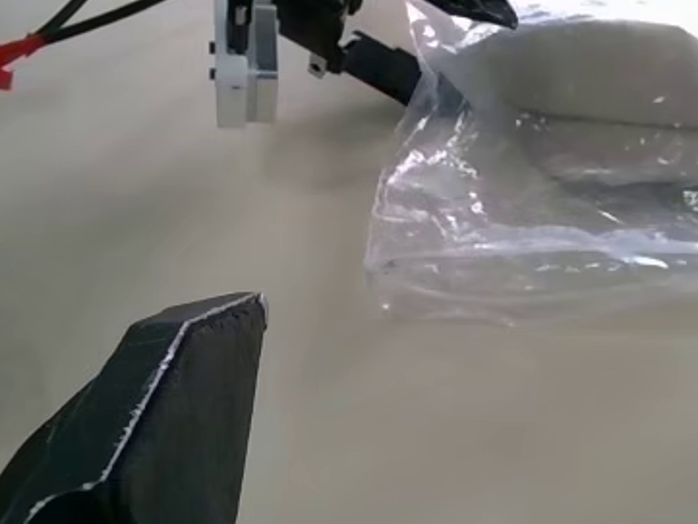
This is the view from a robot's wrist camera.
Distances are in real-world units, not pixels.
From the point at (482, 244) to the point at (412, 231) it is 3.0 cm.
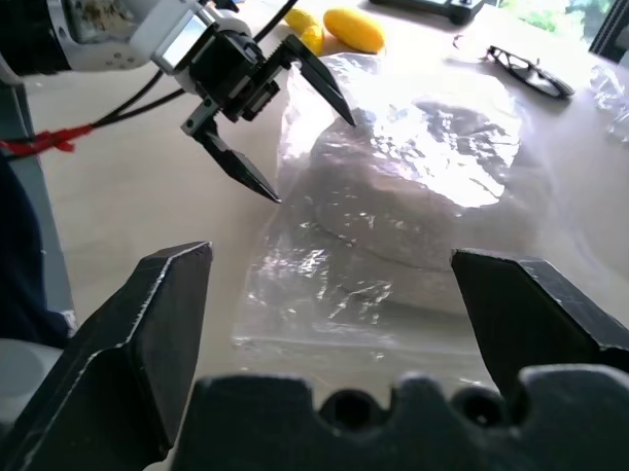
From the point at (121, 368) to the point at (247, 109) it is 26.2 cm.
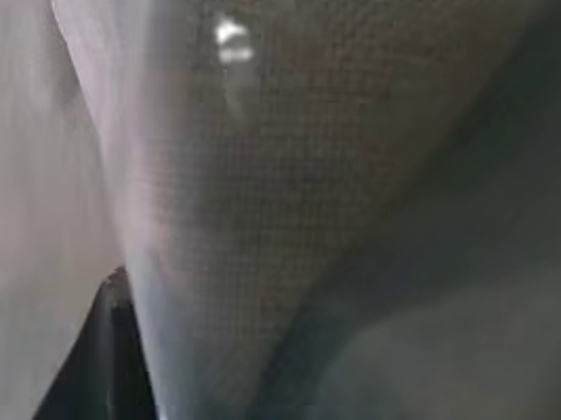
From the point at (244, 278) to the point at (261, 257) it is 0.2 cm.
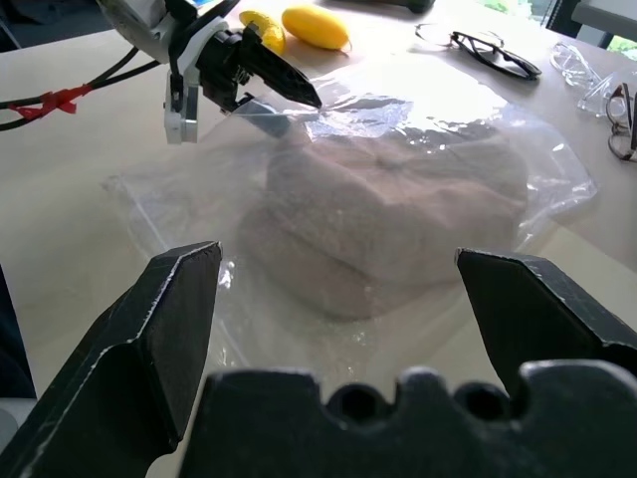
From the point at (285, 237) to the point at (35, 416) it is 22.8 cm.
